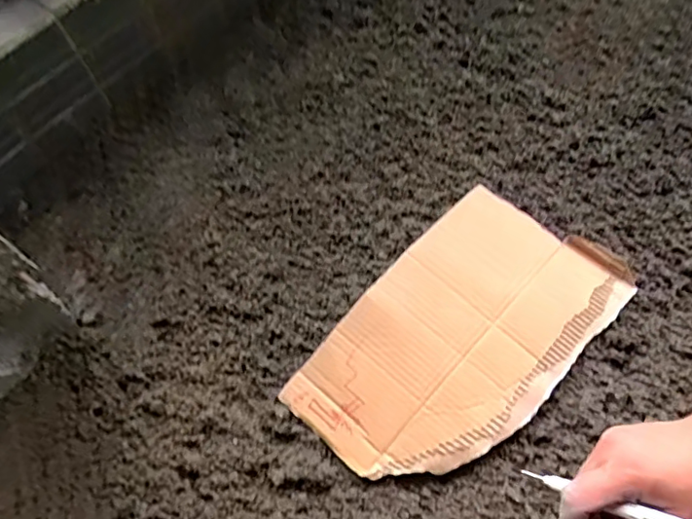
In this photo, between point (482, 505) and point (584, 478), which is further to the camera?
point (482, 505)

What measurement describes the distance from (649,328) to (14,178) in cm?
73.8

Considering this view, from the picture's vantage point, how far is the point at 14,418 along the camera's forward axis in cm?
59.2

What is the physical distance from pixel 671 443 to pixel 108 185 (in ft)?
2.12

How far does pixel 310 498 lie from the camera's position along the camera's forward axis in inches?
21.05

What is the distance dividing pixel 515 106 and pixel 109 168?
1.668ft

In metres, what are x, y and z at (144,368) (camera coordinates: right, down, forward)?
(-0.202, 0.112, 0.603)

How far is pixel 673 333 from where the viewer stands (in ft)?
1.90

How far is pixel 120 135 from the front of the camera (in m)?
0.74

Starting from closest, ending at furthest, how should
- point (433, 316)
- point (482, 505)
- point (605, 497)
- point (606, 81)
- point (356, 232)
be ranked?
point (605, 497) → point (482, 505) → point (433, 316) → point (356, 232) → point (606, 81)

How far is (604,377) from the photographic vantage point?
559 mm

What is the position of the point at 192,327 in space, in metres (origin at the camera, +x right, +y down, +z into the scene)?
(-0.161, 0.074, 0.627)

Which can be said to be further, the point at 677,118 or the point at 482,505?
the point at 677,118

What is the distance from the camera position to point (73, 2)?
0.64m

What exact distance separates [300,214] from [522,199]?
0.872ft

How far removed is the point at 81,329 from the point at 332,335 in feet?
0.86

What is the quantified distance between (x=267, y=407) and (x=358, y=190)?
0.27 m

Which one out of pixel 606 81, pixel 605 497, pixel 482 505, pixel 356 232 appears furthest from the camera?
pixel 606 81

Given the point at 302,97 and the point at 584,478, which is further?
the point at 302,97

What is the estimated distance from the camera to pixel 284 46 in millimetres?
800

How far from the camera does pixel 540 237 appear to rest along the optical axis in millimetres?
639

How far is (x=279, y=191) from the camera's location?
69.6 centimetres

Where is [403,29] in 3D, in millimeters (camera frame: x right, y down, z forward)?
(82, -317, 796)
